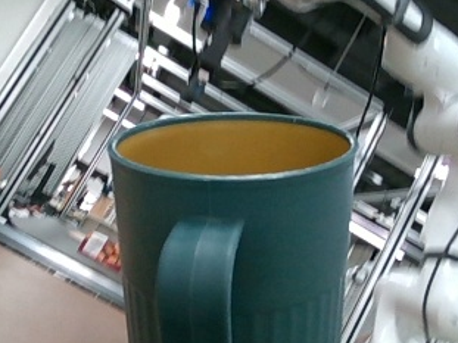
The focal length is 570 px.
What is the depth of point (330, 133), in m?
0.189
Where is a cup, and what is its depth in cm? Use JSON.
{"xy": [234, 199], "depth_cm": 14.0}
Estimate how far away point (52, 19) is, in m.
1.599
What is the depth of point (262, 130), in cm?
20.8
